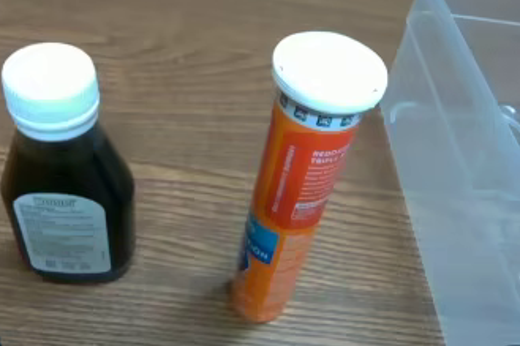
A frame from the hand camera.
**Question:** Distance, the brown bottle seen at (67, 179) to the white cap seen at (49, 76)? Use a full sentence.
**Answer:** Measured point to point, the brown bottle seen at (67, 179) and the white cap seen at (49, 76) are 1.5 inches apart.

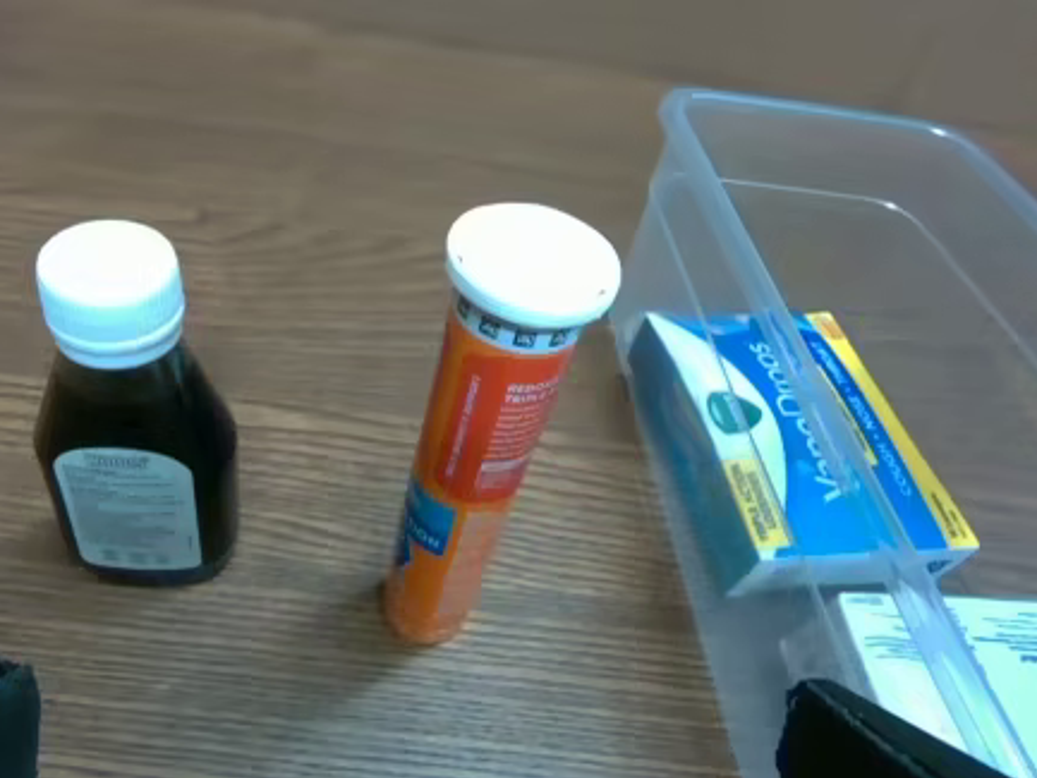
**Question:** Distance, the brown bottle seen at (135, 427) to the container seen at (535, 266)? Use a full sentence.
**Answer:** Measured point to point, the brown bottle seen at (135, 427) and the container seen at (535, 266) are 4.0 inches apart.

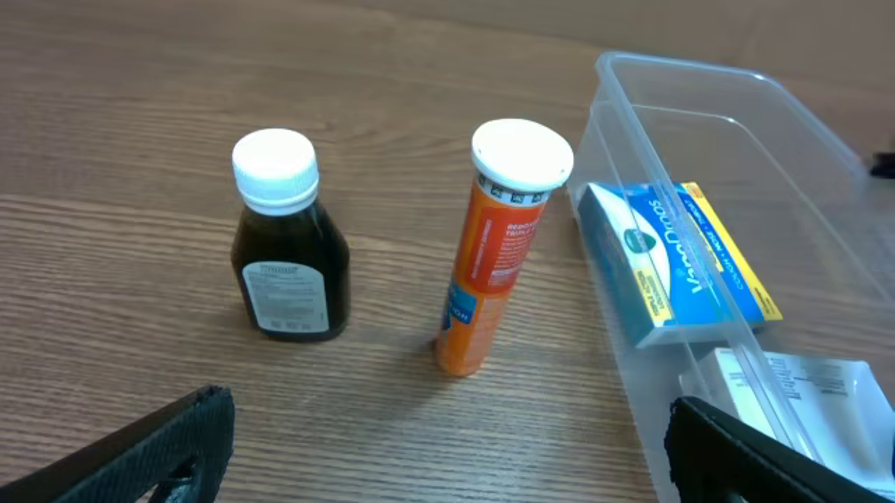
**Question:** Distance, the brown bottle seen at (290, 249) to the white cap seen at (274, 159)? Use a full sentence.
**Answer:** Measured point to point, the brown bottle seen at (290, 249) and the white cap seen at (274, 159) are 1.5 inches apart.

